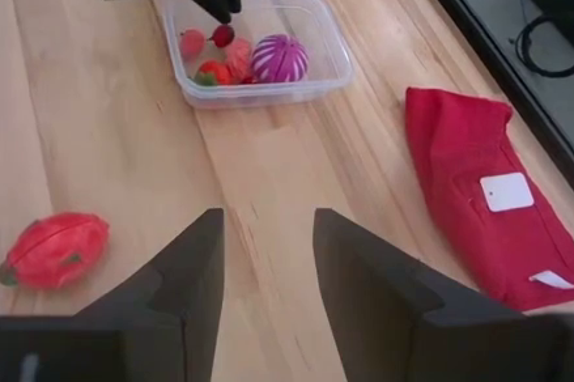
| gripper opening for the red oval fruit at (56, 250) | 62mm |
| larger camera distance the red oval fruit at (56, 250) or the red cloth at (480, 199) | the red cloth |
